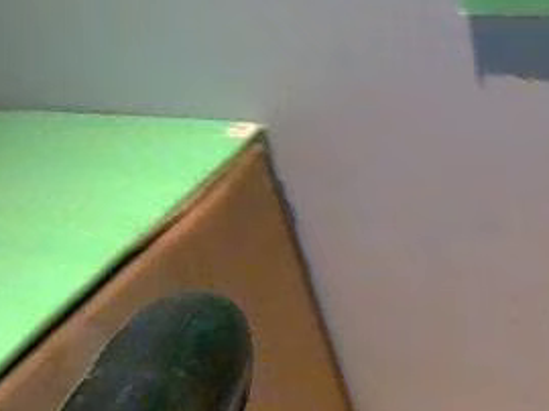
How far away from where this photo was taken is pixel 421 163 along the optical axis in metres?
0.657

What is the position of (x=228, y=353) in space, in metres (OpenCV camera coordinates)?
(-0.005, 0.017, 0.092)

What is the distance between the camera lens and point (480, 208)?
0.647 m

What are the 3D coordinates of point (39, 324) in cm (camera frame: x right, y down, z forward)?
(-16.3, 8.4, 59.2)

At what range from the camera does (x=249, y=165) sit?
29.15 inches

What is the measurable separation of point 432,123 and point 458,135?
23 millimetres

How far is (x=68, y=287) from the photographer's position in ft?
2.031

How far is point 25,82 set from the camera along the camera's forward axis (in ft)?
3.061

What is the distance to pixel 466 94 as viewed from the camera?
23.11 inches

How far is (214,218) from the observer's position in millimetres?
708

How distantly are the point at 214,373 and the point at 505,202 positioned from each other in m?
0.570

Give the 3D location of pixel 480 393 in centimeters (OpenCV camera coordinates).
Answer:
(20.4, 18.7, 78.7)

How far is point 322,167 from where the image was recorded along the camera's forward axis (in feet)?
2.420

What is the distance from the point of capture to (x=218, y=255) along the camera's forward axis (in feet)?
2.355
